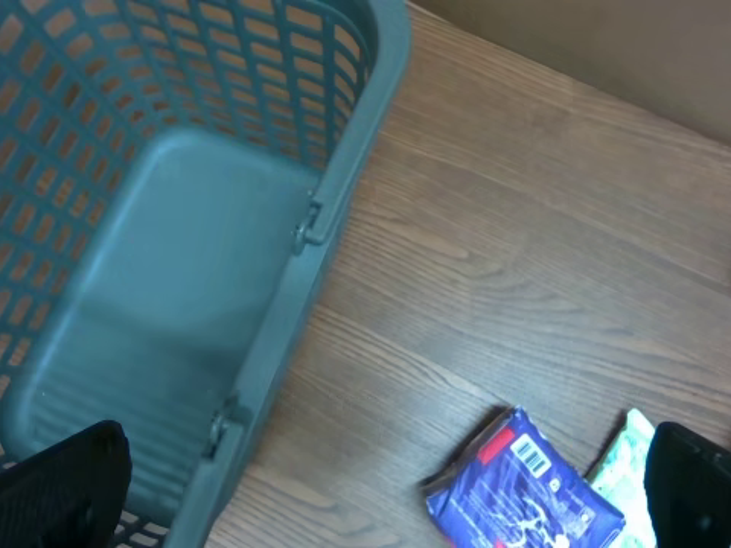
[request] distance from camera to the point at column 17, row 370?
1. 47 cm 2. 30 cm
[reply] 1. 47 cm
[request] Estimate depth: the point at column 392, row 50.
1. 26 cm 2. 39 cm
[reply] 1. 26 cm
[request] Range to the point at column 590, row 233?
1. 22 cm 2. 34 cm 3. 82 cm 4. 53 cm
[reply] 4. 53 cm
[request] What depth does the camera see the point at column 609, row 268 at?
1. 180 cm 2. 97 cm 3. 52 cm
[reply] 3. 52 cm
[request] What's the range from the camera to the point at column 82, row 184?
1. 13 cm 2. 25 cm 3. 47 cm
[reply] 3. 47 cm
